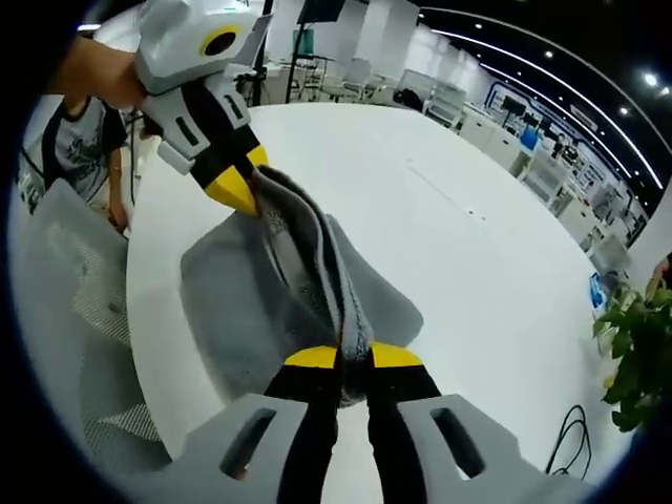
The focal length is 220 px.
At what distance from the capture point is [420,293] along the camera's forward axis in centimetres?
25.3

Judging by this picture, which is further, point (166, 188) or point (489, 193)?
point (489, 193)

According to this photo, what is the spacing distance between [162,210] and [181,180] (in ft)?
0.275

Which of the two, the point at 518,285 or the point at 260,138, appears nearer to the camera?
the point at 518,285

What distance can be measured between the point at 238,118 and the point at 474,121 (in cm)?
285.7

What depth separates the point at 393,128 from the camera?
25.55 inches

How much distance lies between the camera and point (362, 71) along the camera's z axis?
263.4 centimetres

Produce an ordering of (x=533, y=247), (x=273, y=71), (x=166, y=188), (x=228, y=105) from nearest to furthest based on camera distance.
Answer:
(x=228, y=105) → (x=166, y=188) → (x=533, y=247) → (x=273, y=71)

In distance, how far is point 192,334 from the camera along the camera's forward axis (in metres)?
0.166

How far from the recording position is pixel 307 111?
2.040ft

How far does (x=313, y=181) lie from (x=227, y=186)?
22.2cm

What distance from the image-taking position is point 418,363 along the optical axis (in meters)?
0.081

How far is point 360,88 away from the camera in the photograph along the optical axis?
2727 mm

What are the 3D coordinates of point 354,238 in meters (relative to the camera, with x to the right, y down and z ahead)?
(0.009, -0.010, 0.289)

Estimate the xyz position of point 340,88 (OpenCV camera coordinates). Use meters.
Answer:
(-0.095, -2.330, 2.680)

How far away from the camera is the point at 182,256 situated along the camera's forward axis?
0.709 feet

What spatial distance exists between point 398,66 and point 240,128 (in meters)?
4.870

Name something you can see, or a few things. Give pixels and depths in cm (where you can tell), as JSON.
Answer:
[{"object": "printed T-shirt", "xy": [68, 152]}, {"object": "grey mesh-backed chair", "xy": [74, 316]}, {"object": "towel", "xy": [263, 295], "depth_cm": 20.4}, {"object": "table", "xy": [452, 242], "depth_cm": 32.7}]
